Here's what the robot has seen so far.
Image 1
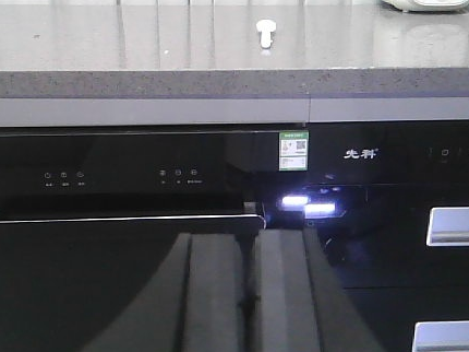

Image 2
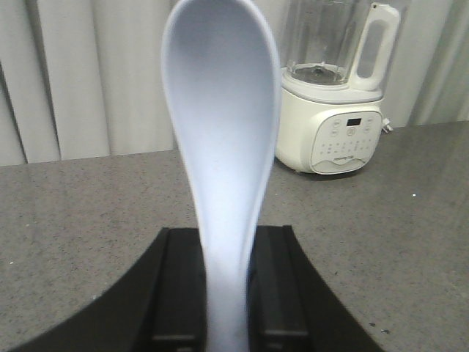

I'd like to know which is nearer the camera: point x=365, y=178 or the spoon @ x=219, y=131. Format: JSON {"value": "spoon @ x=219, y=131"}
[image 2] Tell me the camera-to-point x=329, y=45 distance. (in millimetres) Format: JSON {"value_mm": 662}
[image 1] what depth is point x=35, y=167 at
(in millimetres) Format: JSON {"value_mm": 840}
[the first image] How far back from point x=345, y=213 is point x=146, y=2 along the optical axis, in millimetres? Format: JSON {"value_mm": 452}
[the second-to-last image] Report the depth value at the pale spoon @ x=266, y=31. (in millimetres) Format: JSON {"value_mm": 954}
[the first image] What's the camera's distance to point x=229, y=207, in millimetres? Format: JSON {"value_mm": 874}
